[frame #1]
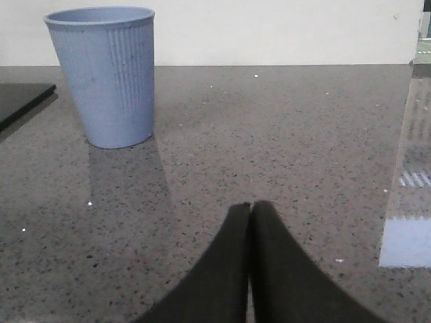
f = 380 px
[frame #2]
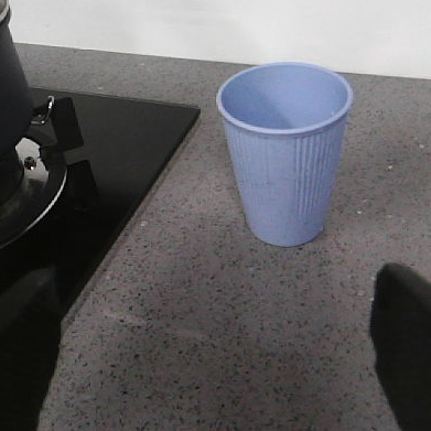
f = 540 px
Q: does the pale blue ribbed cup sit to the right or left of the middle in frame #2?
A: right
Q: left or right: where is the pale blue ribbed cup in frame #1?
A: left
